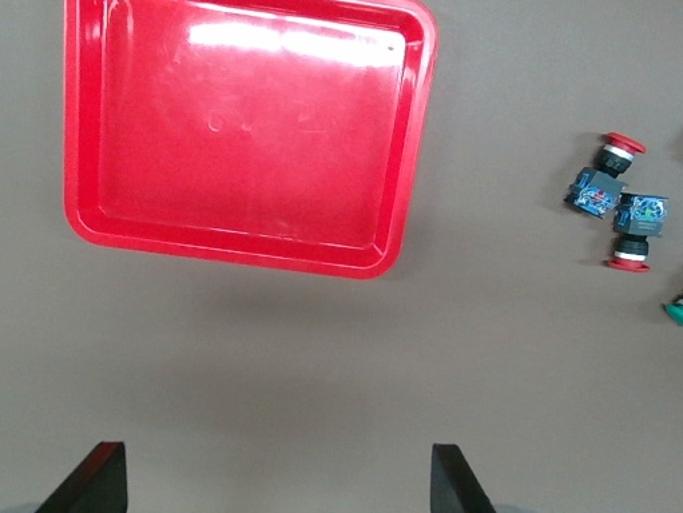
### How far from the camera would you say pixel (357,477) is? Answer in a sentence.
It's about 62.1 cm away.

### Tell me: pixel (301,199) or pixel (584,442), which is nearer the camera? Tell me briefly.
Pixel (301,199), by the look of it.

### How much distance lies between pixel (301,199) and pixel (584,442), point to point? Tell me briefly.
Roughly 44.2 cm in a straight line.

### From pixel (51,239), how far is pixel (235,144)? Tell me briefly.
Estimated: 22.0 cm.

### In this picture, how far from the camera is pixel (167,72)? Tell me briefly.
Close to 48.7 cm.

